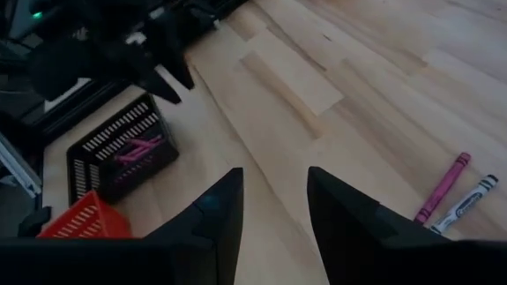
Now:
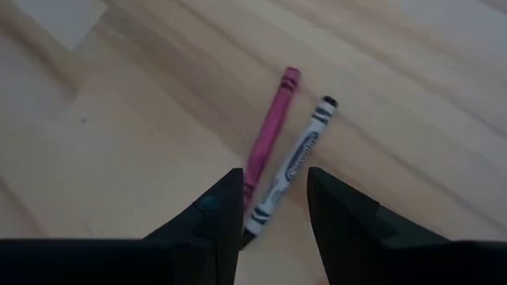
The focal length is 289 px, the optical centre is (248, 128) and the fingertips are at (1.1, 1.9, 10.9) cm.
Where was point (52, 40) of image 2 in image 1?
[306, 107]
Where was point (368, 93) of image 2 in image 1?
out of view
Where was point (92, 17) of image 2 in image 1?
[332, 100]
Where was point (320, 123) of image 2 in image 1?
[484, 189]
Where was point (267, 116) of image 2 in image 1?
[444, 176]
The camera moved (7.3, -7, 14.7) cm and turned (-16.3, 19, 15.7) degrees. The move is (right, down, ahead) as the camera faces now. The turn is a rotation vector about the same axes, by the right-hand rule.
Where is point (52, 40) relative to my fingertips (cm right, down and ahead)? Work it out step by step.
In image 1: (306, 107)
Lens distortion: small
Without the rotation = (306, 107) rotated by (16.3, -19, -15.7) degrees = (190, 18)
Disparity in x = 190 - 52 = 138 px
Pixels from centre = 190 - 248 = -58 px
Depth = (focal length * move right - pixels from centre * move ahead) / disparity = (289 * 7.3 - (-58) * 14.7) / 138 = (2109.7 - (-852.6)) / 138 = 2962.3 / 138 = 21.5 cm
Right of the camera ~ -14.8 cm
Down from the camera ~ -6.6 cm
Offset = (right, down, depth) - fingertips = (-14.8, -6.6, 21.5) - (1.1, 1.9, 10.9) = (-15.9, -8.5, 10.6) cm
Would closing now pinch that exact spot? no
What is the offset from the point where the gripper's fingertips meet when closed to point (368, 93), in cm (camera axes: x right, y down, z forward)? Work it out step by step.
In image 1: out of view, so can't triangulate
Estimated depth ~ 15.9 cm
Right of the camera = (x - centre x) * depth / focal length = (368 - 248) * 15.9 / 289 = 6.6 cm
Down from the camera = (y - centre y) * depth / focal length = (93 - 128) * 15.9 / 289 = -1.9 cm
Offset = (right, down, depth) - fingertips = (6.6, -1.9, 15.9) - (1.1, 1.9, 10.9) = (5.5, -3.8, 5.0) cm
Would closing now pinch that exact spot? no
